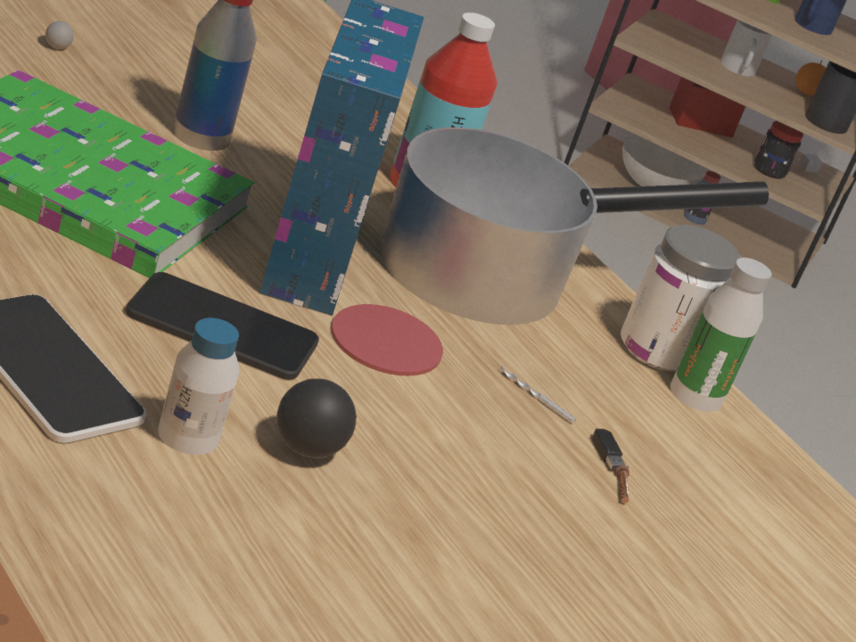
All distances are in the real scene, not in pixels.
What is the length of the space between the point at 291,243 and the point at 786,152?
2.13 meters

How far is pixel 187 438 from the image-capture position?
3.980 ft

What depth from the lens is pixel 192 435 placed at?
3.976 ft

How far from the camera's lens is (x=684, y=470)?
1.38 m

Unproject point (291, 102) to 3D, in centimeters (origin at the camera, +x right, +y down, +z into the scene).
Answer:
(-13.4, -21.3, 172.2)

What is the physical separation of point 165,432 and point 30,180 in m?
0.30

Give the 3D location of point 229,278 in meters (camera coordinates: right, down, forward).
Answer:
(-0.161, -0.034, 1.424)

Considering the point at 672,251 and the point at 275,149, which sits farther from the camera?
the point at 275,149

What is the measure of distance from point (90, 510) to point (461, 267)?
1.416 feet

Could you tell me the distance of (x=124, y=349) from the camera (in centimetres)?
130.1

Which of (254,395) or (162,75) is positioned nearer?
(254,395)

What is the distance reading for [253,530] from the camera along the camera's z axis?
46.18 inches

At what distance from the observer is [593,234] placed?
3325 mm

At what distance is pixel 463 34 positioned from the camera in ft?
5.14

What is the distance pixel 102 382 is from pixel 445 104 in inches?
18.75

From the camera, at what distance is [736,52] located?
11.042 feet

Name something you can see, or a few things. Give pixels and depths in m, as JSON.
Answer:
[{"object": "ball", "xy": [316, 418], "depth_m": 1.222}, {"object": "phone", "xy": [255, 325], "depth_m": 1.363}]

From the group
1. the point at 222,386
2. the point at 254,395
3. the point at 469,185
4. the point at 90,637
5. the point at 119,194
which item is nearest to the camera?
the point at 90,637
